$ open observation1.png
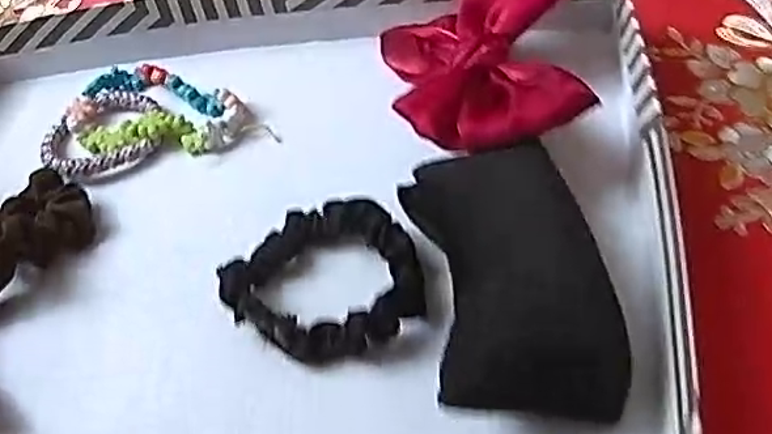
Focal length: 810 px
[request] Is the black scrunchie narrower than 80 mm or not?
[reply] yes
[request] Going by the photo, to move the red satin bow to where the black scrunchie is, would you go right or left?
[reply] left
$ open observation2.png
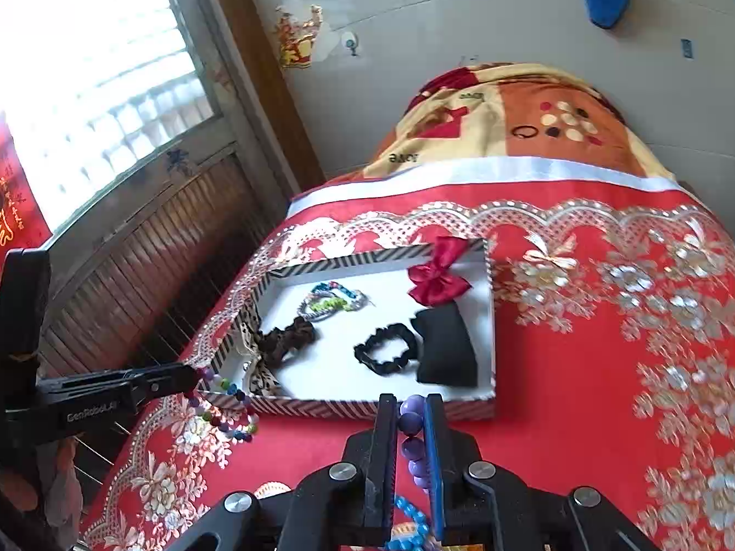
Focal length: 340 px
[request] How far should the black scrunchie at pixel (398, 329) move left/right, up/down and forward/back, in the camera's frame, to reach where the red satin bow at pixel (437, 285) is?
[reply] 43 mm to the right; 48 mm up; 8 mm forward
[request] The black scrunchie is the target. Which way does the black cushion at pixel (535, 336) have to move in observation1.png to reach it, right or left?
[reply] left
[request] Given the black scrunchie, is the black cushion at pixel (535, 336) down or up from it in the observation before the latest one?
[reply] down
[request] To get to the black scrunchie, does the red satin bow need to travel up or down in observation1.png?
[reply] down
